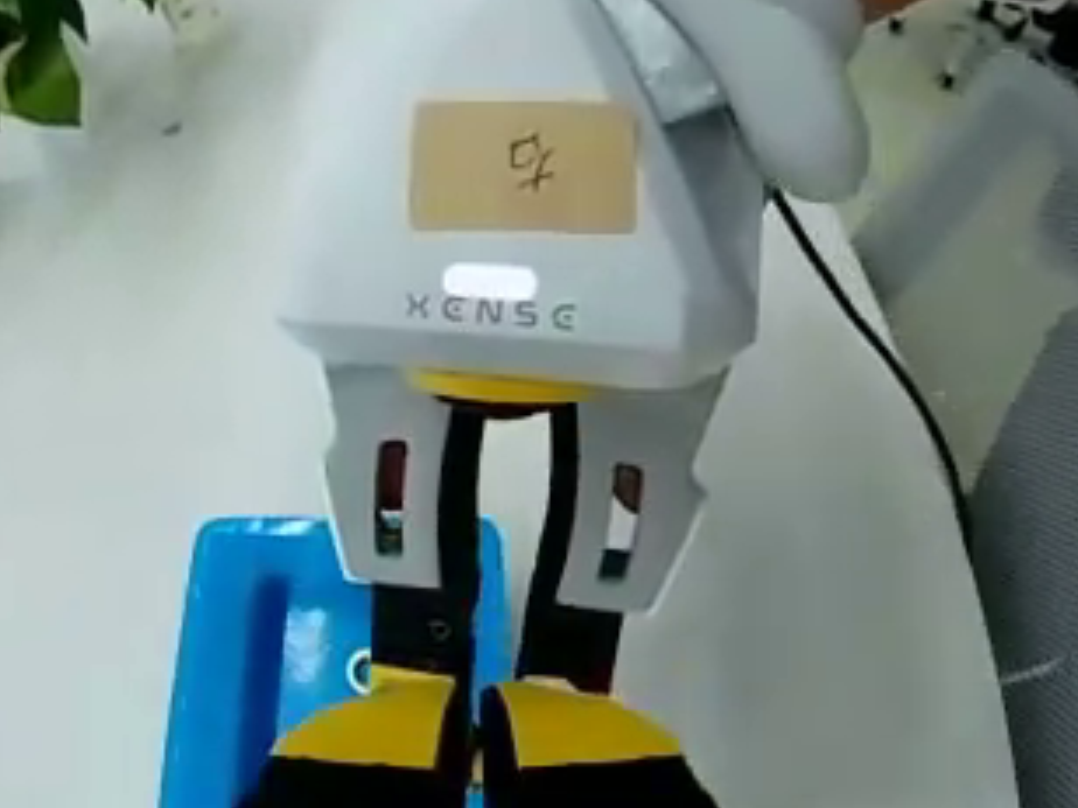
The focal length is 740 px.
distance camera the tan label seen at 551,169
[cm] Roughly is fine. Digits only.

8

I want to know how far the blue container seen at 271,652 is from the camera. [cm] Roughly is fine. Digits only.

29

